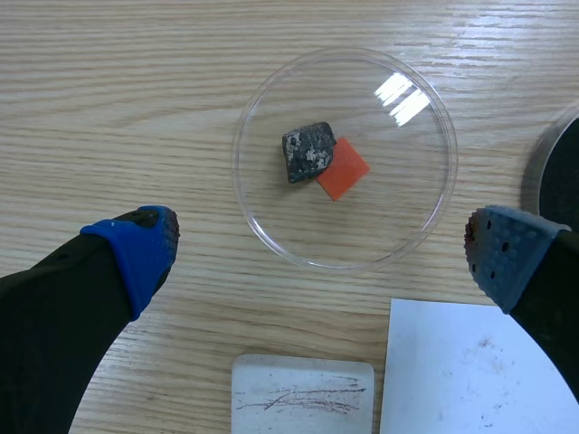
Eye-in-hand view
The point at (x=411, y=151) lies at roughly 6.1 in from the camera.
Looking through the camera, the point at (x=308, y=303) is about 6.5 in away.
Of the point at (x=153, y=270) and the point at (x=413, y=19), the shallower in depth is the point at (x=153, y=270).
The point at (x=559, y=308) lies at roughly 3.0 in from the camera.
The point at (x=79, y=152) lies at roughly 6.7 in from the camera.
